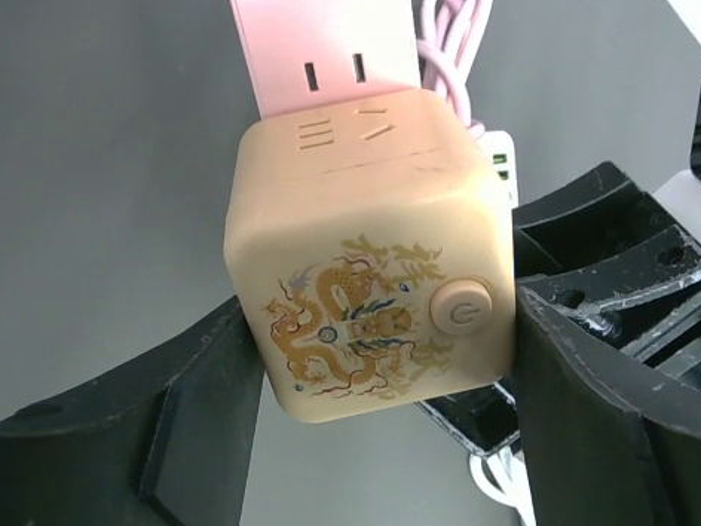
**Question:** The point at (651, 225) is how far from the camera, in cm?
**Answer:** around 19.9 centimeters

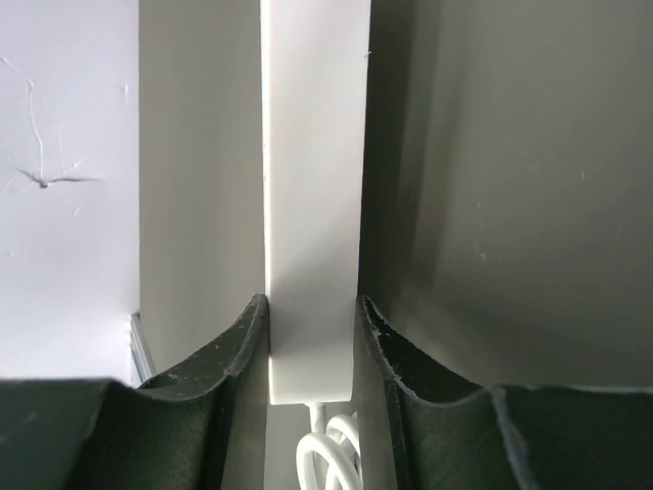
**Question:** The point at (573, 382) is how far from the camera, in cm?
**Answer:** around 10.2 centimeters

